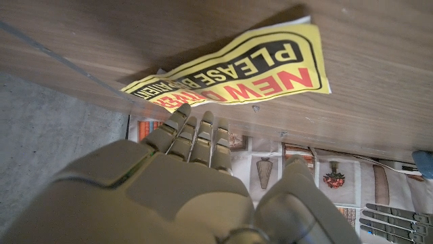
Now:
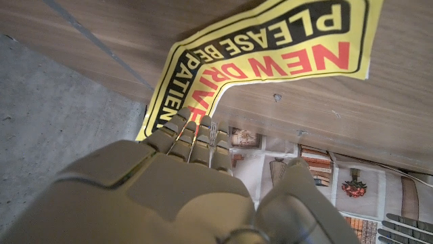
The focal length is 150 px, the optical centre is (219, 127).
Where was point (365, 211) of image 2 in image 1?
[344, 200]
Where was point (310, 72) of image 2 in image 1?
[282, 92]
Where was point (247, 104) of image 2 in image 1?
[229, 113]
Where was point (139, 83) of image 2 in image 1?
[119, 97]
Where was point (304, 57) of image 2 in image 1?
[273, 81]
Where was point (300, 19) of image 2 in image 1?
[260, 54]
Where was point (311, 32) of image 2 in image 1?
[273, 63]
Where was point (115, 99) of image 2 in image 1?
[94, 111]
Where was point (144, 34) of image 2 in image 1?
[119, 60]
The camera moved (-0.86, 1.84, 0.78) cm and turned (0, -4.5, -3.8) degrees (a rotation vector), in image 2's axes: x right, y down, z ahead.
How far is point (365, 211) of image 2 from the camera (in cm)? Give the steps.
In image 1: (344, 200)
Lens distortion: small, but non-square pixels can throw off triangulation
Depth ≈ 63.2 cm
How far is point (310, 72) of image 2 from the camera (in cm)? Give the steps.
In image 1: (282, 92)
Lens distortion: small, but non-square pixels can throw off triangulation
Depth ≈ 14.3 cm
